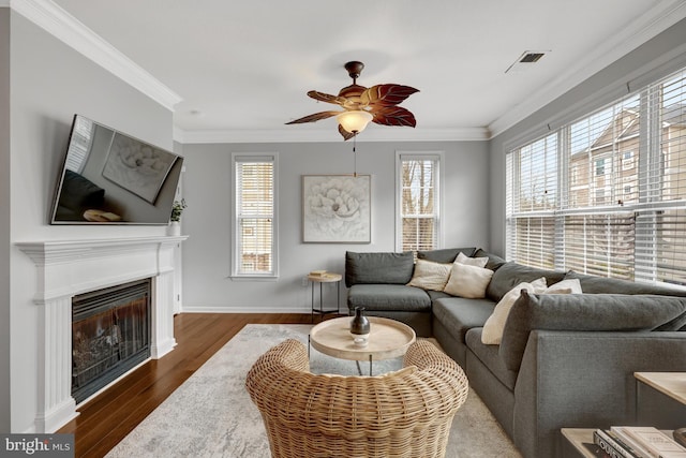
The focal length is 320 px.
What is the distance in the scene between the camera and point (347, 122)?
2.55m

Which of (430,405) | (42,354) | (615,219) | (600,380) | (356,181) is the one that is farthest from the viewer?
(356,181)

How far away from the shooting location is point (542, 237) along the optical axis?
10.9ft

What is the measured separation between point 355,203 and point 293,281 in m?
1.43

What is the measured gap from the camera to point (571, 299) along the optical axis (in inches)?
63.9

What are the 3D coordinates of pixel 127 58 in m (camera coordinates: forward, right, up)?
(2.60, -1.76, 1.39)

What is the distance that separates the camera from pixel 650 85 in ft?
6.88

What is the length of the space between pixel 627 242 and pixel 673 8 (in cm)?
148

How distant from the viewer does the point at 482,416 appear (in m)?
2.12

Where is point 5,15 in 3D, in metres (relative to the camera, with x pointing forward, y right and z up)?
(1.82, -1.92, 1.21)

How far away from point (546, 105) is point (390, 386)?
346 cm

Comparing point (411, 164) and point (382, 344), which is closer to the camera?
point (382, 344)

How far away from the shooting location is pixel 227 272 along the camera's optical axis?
15.1 ft

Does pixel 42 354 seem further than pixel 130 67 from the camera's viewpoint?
No

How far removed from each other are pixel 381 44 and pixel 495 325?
7.06ft

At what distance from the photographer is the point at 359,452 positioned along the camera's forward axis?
35.4 inches

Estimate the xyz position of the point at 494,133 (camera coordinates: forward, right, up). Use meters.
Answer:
(4.35, 2.07, 1.30)

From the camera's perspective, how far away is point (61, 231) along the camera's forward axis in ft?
7.06

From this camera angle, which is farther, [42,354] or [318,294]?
[318,294]

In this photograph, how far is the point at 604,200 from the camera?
2.52 meters

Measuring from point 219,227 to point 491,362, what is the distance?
12.7 ft

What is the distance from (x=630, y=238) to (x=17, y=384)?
13.3 feet

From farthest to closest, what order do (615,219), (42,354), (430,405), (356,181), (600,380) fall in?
1. (356,181)
2. (615,219)
3. (42,354)
4. (600,380)
5. (430,405)
